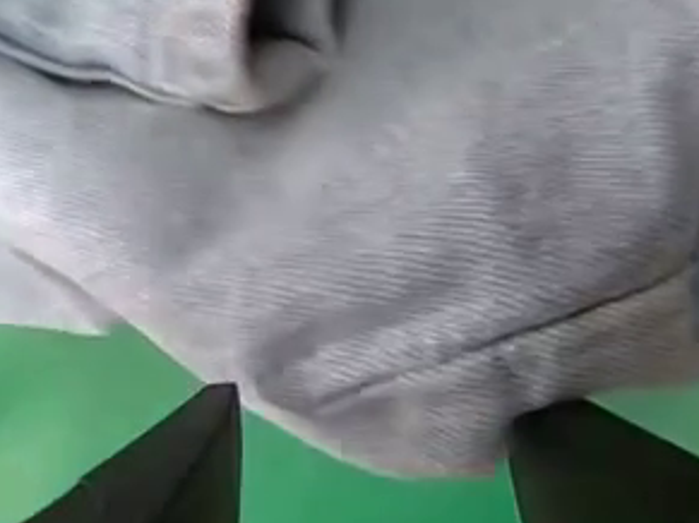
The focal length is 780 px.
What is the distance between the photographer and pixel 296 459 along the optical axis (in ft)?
0.82

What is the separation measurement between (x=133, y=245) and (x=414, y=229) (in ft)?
0.14

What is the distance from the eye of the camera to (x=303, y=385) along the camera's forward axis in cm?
10.4

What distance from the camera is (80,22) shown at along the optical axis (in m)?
0.12

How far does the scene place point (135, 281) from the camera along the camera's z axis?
0.366 ft

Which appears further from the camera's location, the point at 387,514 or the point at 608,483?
the point at 387,514

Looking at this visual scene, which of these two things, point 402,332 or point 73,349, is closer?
point 402,332

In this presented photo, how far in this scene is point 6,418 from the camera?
12.21 inches

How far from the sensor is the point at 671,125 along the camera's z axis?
9.2 centimetres

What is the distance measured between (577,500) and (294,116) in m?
0.06

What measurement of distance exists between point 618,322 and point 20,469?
290mm

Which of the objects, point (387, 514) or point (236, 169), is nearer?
point (236, 169)

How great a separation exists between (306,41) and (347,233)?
0.092ft

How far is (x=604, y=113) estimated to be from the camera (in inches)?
3.69

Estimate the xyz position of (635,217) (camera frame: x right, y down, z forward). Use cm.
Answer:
(3.3, -0.5, 9.3)

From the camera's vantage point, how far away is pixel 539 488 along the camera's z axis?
96 mm

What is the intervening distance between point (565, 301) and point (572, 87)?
0.03 metres

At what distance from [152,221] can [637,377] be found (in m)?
0.07

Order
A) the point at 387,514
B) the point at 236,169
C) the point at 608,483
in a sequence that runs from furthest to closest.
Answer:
the point at 387,514 > the point at 236,169 > the point at 608,483

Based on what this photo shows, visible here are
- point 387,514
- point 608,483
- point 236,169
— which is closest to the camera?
point 608,483

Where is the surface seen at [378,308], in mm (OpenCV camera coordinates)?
(3, 6, 100)

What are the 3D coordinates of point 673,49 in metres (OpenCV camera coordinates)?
(0.036, -0.024, 0.091)

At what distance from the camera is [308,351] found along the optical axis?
0.340 ft
